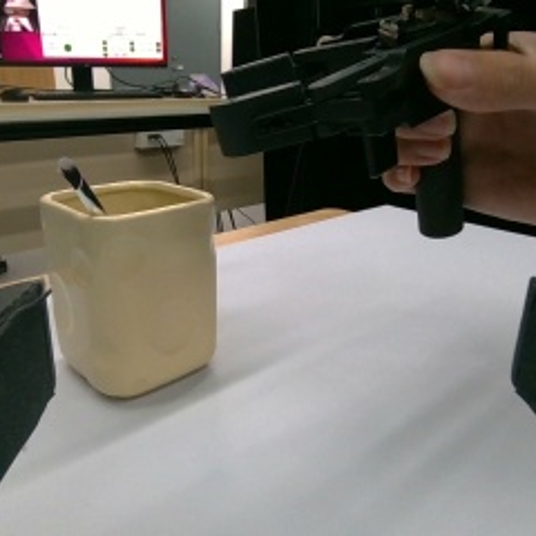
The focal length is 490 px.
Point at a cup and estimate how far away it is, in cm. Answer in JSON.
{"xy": [128, 293], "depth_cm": 24.8}
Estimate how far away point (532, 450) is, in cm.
24.1
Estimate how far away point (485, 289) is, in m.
0.43
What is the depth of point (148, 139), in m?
1.55
